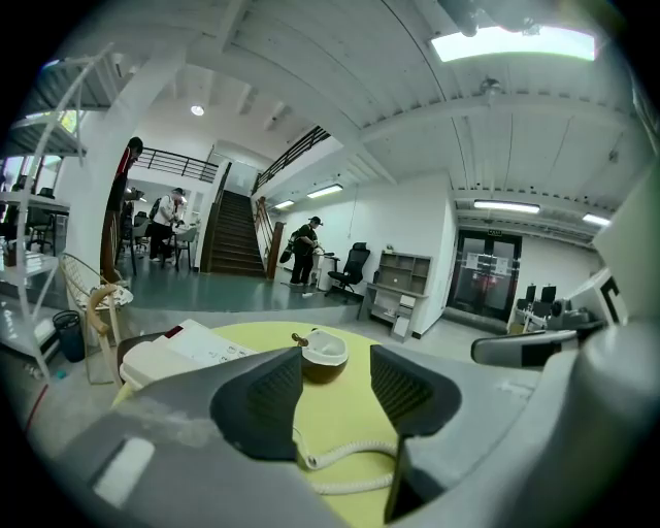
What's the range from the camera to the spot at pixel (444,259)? 2.36 m
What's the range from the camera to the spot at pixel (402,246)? 2.40 m
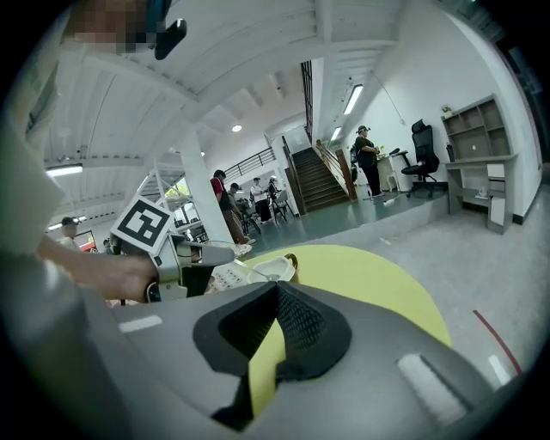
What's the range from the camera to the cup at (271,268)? 0.25 m
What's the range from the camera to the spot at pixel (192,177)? 1.54 m
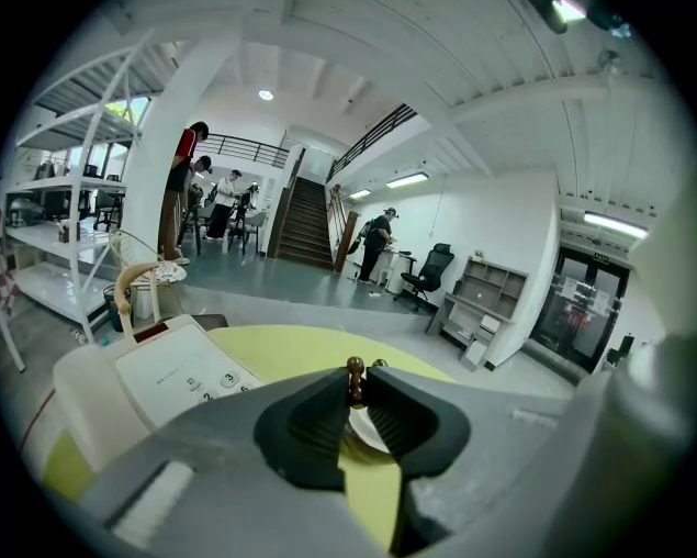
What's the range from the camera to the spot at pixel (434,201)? 2.67 m
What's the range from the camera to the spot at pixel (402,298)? 2.66 m
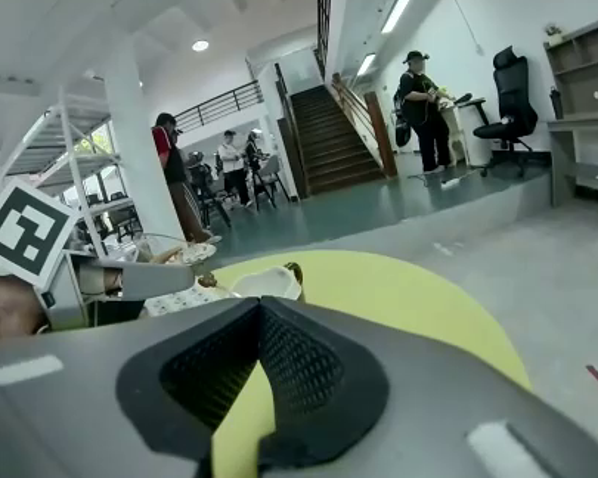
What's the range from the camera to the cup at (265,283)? 0.29 m
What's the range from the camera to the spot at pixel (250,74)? 5.32 m
